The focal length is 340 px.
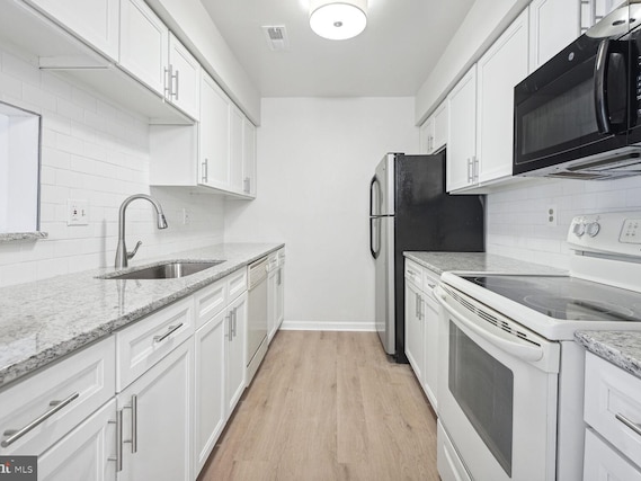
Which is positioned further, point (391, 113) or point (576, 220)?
point (391, 113)

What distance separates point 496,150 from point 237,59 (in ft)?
7.30

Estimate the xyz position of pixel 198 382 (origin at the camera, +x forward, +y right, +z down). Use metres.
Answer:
(1.43, -0.51, 0.60)

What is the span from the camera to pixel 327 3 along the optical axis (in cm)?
183

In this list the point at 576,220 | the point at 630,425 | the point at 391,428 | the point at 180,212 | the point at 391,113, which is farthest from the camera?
the point at 391,113

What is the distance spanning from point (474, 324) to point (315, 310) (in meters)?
2.68

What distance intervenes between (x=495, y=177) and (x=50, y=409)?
205cm

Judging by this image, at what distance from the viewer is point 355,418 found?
79.2 inches

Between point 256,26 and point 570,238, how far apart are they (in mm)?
2357

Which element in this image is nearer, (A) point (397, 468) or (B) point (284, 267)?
(A) point (397, 468)

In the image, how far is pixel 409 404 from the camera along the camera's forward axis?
216 cm

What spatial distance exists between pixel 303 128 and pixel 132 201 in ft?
7.51

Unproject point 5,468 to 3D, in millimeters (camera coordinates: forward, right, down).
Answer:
(568, -530, 382)

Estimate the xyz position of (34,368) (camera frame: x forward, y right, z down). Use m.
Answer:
(0.60, -0.51, 0.23)

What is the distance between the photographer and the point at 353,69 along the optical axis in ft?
10.0

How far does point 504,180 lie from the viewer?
6.13 ft

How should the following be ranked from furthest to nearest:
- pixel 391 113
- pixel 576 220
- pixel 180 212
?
pixel 391 113
pixel 180 212
pixel 576 220

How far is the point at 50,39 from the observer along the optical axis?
1.17 metres

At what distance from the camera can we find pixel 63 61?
1.32m

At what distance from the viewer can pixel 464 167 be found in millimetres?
2285

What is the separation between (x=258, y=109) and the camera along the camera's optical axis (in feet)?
11.9

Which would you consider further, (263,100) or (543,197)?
(263,100)

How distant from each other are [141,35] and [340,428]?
7.32 feet
